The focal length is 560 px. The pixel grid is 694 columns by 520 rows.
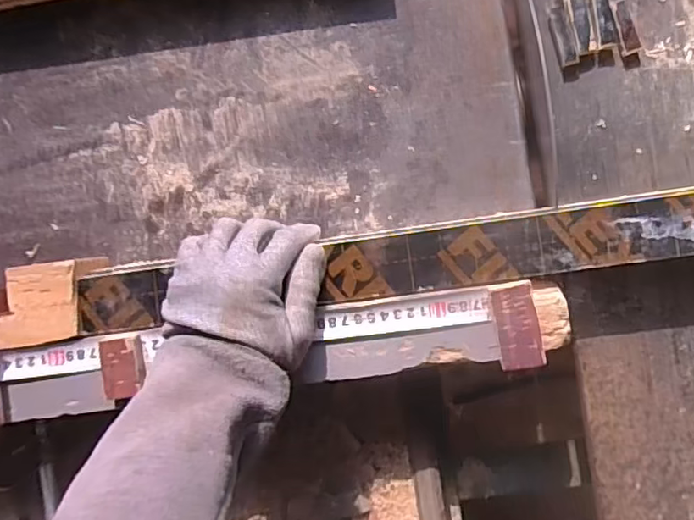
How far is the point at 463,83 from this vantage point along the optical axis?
18.14 inches

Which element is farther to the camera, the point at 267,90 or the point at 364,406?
the point at 364,406

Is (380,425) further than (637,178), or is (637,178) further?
(380,425)

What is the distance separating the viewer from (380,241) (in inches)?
17.17

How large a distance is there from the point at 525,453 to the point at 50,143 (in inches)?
38.18

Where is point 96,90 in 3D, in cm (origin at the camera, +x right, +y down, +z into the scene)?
(-22.2, -15.5, 51.9)

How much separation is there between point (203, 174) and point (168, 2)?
15.7 cm

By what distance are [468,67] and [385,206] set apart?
13.9cm

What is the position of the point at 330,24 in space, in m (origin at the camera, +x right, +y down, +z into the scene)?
(-0.013, -0.206, 0.475)

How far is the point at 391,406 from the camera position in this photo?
1.810ft

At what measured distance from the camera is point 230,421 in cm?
37.6

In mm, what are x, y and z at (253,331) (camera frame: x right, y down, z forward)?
(-60, 46, 399)

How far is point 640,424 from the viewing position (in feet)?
1.537

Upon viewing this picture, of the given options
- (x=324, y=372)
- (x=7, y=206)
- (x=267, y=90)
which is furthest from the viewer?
(x=7, y=206)

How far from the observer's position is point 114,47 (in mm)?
510

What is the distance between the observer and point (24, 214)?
539 mm

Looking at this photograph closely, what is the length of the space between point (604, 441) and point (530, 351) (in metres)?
0.137

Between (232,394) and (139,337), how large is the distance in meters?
0.119

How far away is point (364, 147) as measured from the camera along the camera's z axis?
1.582ft

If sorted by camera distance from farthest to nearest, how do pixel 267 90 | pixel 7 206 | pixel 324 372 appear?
pixel 7 206
pixel 267 90
pixel 324 372

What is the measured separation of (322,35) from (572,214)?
260mm

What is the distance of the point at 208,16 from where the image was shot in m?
0.493

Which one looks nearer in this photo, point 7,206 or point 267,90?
point 267,90
